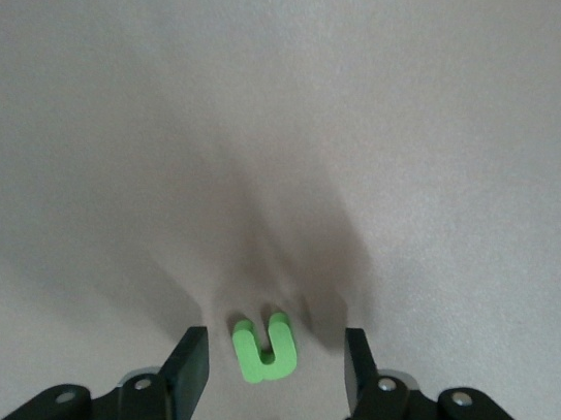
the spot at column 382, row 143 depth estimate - 14.4 cm
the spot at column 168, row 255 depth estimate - 15.6 cm
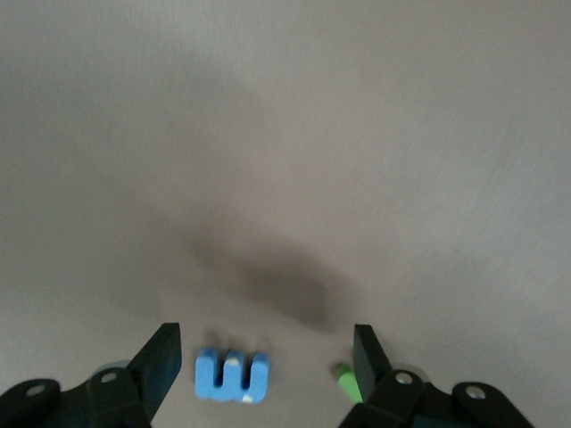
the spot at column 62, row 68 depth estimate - 15.2 cm
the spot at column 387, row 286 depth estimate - 16.6 cm
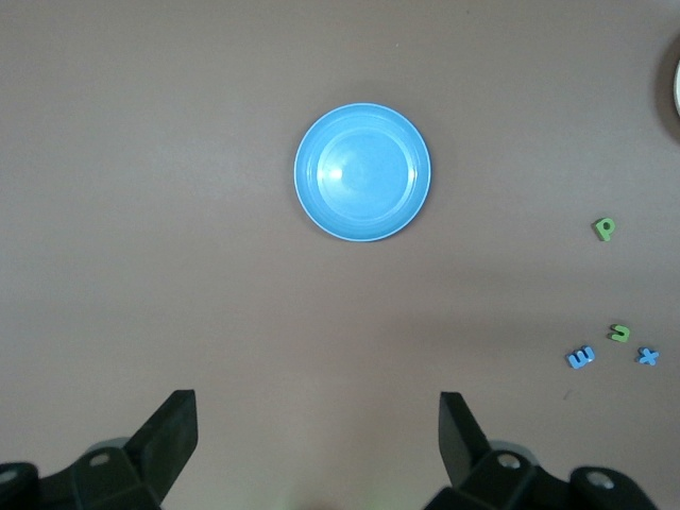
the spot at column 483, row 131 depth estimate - 61.1 cm
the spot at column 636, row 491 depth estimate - 9.3 cm
